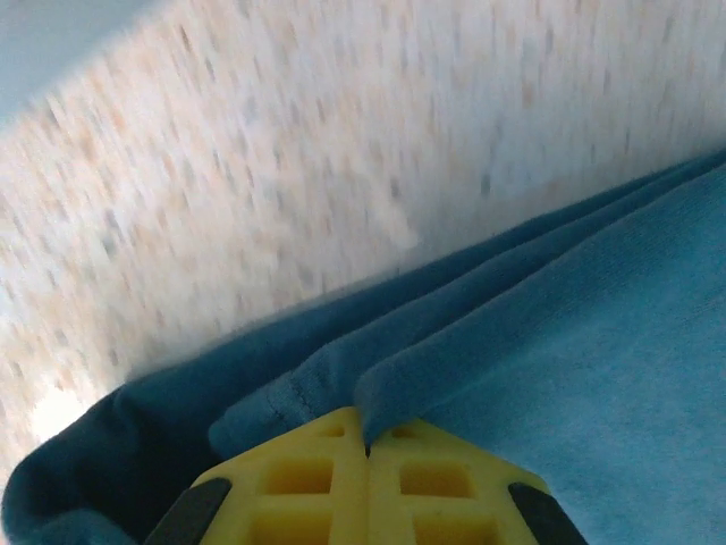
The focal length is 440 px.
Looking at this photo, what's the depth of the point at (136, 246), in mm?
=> approx. 123 mm
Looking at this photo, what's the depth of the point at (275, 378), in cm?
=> approx. 12.4 cm
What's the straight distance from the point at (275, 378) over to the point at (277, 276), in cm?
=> approx. 2.9 cm
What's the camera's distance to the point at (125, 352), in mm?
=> approx. 127 mm
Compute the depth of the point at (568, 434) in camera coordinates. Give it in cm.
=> approx. 12.9 cm
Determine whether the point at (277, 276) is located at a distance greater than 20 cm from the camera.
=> no
